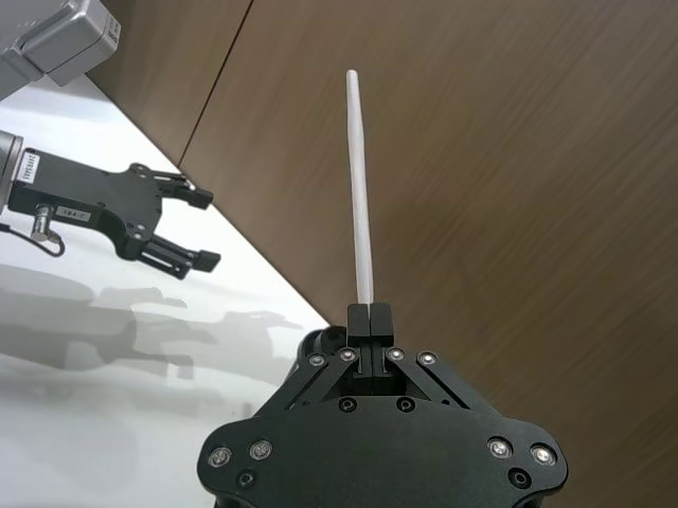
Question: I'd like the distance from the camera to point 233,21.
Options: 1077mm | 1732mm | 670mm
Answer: 670mm

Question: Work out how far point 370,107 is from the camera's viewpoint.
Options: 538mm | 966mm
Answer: 538mm

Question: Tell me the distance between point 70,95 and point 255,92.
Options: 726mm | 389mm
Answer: 389mm

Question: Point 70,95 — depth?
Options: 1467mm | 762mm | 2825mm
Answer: 762mm

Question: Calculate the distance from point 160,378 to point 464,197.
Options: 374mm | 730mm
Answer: 374mm

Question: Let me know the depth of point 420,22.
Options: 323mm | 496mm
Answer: 496mm

